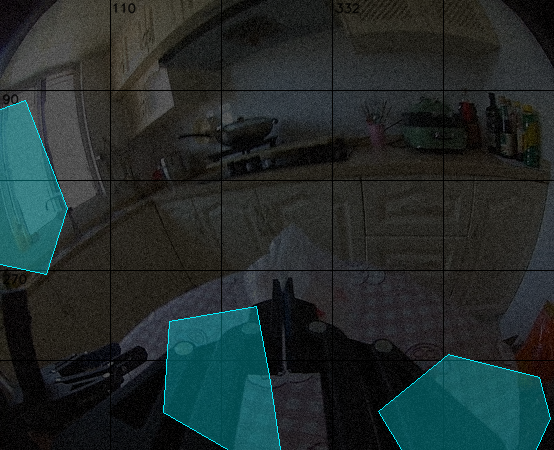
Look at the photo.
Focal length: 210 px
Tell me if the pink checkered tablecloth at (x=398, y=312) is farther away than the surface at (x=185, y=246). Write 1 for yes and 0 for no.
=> 0
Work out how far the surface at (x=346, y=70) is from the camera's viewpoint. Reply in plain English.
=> From the lens, the surface at (x=346, y=70) is about 0.863 metres away.
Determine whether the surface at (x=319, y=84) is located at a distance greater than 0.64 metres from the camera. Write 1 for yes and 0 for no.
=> 1
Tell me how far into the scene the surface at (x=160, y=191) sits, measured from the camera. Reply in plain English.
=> In this image, the depth of the surface at (x=160, y=191) is roughly 1.374 metres.
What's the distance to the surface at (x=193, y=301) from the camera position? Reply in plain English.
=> The range from the camera to the surface at (x=193, y=301) is 0.336 metres.
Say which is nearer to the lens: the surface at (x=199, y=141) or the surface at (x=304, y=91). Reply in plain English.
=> For the surface at (x=199, y=141) versus the surface at (x=304, y=91), closer to the camera is the surface at (x=304, y=91).
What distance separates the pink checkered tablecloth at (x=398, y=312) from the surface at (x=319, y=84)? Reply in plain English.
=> The surface at (x=319, y=84) lies at a distance from the pink checkered tablecloth at (x=398, y=312) of about 1.184 metres.
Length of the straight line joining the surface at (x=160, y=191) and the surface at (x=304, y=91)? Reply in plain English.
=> distance from the surface at (x=160, y=191) to the surface at (x=304, y=91) is roughly 1.185 metres
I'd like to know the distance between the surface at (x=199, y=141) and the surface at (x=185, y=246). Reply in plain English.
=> As the crow flies, the surface at (x=199, y=141) to the surface at (x=185, y=246) is 0.829 metres.
